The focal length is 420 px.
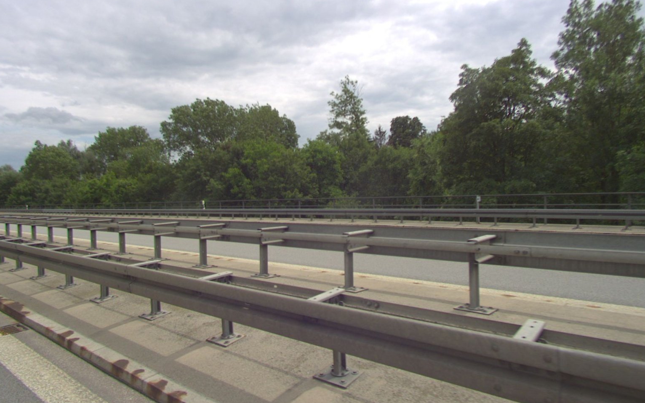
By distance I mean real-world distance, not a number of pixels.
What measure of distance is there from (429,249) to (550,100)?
27059 millimetres

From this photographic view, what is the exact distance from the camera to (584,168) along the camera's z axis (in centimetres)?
2970

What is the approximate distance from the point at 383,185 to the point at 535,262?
41.2 m

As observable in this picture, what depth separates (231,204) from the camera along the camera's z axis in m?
47.0

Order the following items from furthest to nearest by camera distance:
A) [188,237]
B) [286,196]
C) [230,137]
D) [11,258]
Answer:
[230,137] > [286,196] > [11,258] > [188,237]

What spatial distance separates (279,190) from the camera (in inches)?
1705

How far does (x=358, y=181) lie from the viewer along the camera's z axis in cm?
4578

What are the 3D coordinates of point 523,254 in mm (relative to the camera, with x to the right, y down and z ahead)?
(1670, 427, 3605)

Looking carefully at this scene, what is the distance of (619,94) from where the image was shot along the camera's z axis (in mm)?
22557

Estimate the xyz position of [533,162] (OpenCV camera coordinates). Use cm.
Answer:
(1334, -243, 2742)

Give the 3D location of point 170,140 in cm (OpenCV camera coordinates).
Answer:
(-2225, -861, 6016)

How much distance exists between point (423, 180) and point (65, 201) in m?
68.7

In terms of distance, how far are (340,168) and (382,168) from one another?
5569 millimetres

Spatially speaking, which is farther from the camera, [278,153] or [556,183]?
[278,153]

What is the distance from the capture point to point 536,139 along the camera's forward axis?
24461 millimetres

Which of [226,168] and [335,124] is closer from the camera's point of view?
[226,168]

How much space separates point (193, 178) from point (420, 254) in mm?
45308

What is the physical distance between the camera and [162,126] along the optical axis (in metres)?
63.7

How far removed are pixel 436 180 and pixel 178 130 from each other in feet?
132

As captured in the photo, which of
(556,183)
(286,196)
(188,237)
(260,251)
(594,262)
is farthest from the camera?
(286,196)

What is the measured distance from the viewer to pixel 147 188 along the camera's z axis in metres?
65.3

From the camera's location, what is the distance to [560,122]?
2514 cm

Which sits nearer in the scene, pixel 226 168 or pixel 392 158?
pixel 392 158
